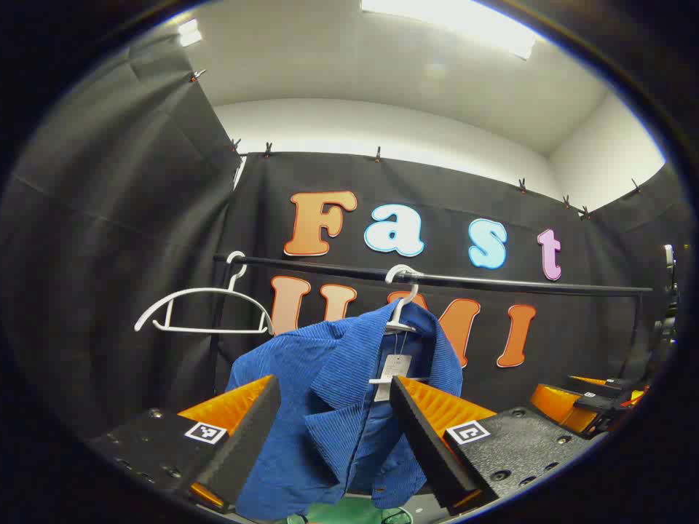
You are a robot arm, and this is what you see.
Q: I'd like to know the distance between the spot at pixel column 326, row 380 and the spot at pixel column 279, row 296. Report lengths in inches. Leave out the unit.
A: 24.8
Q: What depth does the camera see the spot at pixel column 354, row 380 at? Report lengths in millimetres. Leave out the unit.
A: 245
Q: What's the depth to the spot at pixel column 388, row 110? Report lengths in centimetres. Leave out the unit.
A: 177.4
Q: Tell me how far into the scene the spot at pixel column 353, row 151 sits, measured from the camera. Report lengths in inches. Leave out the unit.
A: 41.7
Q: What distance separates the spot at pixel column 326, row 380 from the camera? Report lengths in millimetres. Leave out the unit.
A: 243
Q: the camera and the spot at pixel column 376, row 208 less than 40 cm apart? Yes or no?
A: no
